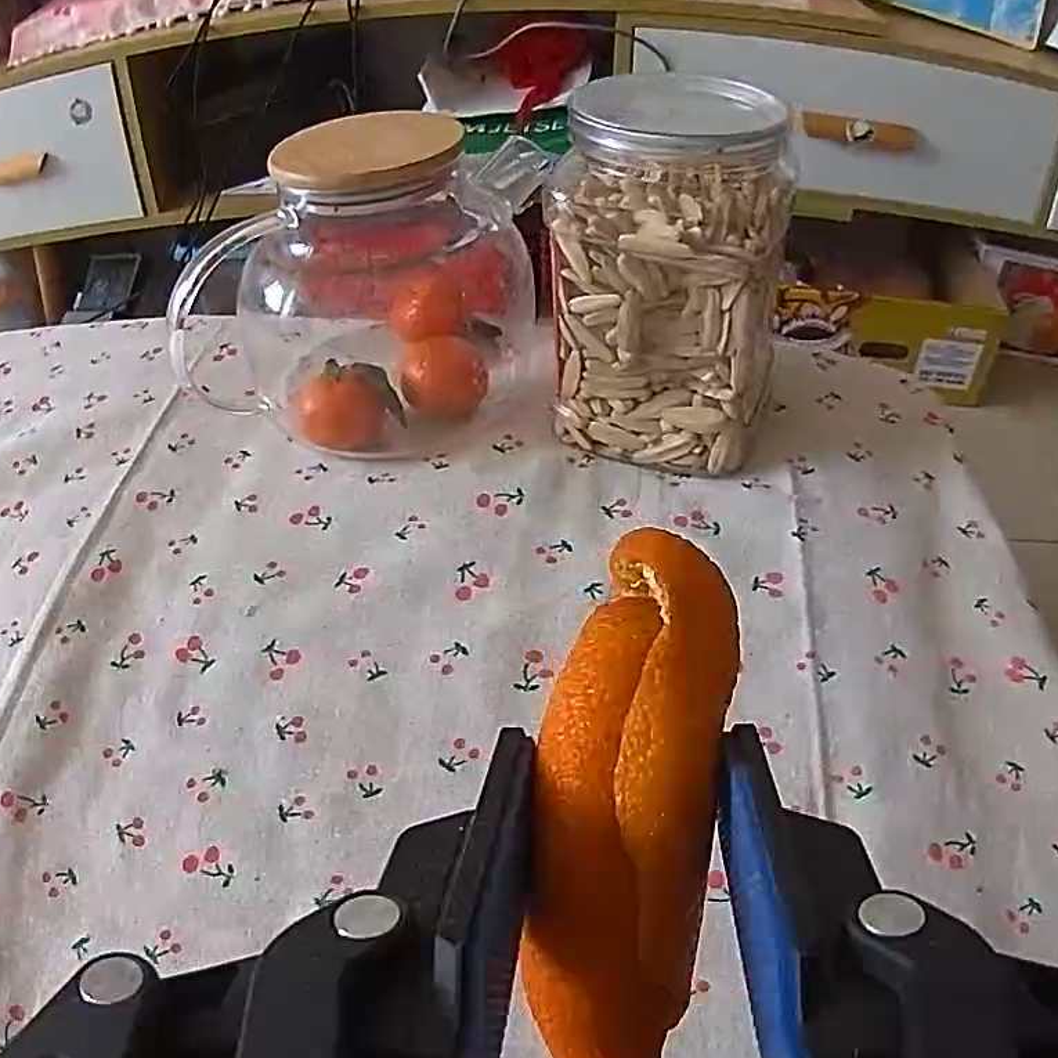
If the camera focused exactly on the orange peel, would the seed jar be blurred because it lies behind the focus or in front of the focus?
behind the focus
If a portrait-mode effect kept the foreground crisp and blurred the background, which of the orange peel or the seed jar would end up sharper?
the orange peel
